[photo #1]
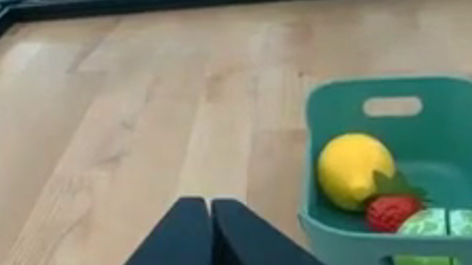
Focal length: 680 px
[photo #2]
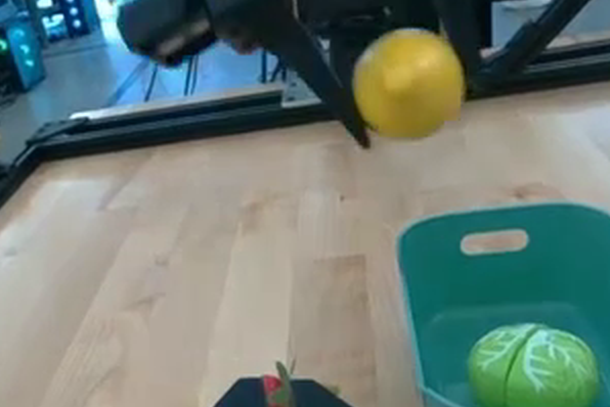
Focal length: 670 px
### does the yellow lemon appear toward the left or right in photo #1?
right

